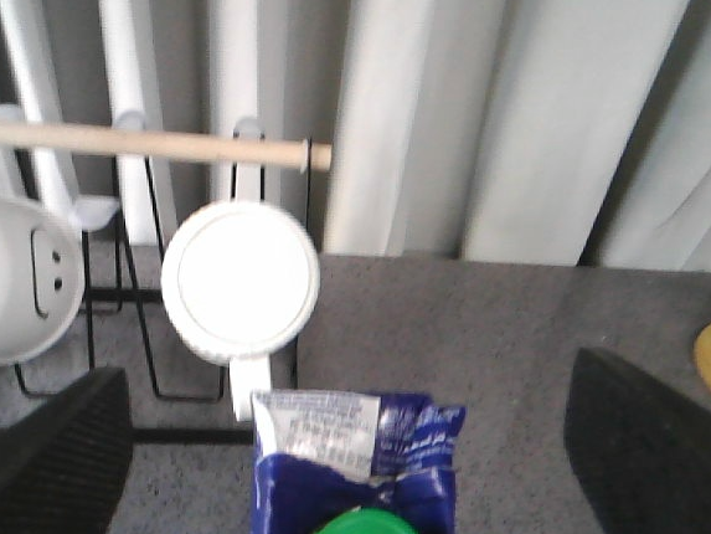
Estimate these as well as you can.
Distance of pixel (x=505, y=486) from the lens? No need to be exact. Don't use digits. Three hundred ninety-three millimetres
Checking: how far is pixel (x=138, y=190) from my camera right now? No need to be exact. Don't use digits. Four hundred eighty-five millimetres
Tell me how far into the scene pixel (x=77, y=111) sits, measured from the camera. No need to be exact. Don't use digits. Four hundred sixty-eight millimetres
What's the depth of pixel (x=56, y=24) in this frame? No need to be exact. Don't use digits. Four hundred twenty-eight millimetres
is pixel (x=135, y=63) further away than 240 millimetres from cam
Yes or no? Yes
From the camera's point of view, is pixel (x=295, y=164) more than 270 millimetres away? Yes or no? Yes
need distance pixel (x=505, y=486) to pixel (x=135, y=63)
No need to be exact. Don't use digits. Three hundred seventy-eight millimetres
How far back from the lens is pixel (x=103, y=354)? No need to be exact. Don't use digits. Four hundred thirty-five millimetres
